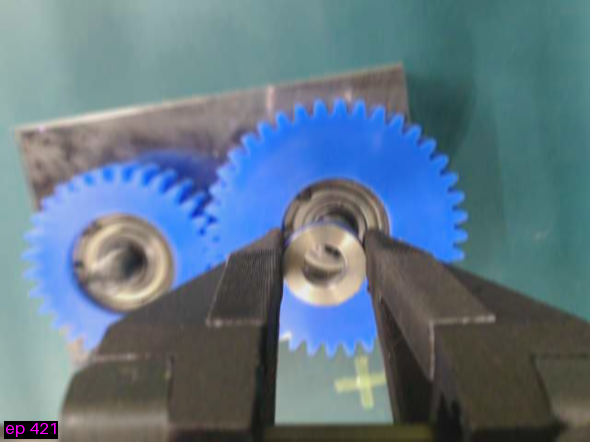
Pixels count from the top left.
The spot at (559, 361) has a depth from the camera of 3 inches.
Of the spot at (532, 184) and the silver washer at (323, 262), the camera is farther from the spot at (532, 184).
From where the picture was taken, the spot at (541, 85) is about 10 inches away.
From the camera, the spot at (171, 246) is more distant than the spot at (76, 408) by 5 inches.
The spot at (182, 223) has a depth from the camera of 8 inches.
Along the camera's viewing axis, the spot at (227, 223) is 7 inches out.
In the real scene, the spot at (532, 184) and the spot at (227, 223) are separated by 6 inches, point to point.
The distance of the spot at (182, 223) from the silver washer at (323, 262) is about 2 inches.
